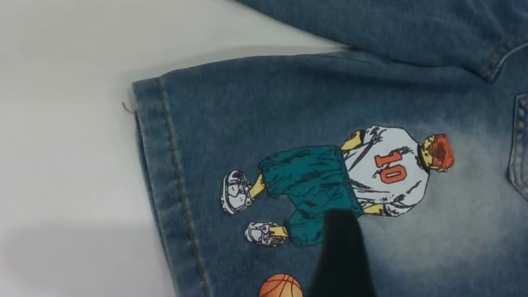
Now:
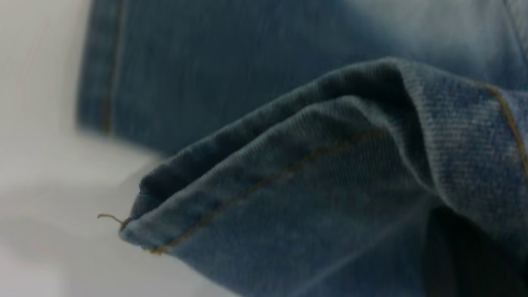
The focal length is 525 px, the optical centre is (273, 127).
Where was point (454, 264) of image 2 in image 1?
on the gripper
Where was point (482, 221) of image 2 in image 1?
on the gripper
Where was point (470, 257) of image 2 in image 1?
on the gripper
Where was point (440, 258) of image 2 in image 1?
on the gripper
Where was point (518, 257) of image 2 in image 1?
on the gripper
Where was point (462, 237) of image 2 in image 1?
on the gripper
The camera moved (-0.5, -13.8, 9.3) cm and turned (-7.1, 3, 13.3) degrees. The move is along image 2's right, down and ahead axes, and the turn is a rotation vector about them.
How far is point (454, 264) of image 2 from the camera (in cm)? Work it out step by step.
Match in image 1: it moves with the camera, so can't triangulate
Estimated depth ≈ 10.1 cm
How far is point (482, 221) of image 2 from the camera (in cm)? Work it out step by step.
Match in image 1: it moves with the camera, so can't triangulate
Estimated depth ≈ 10.6 cm
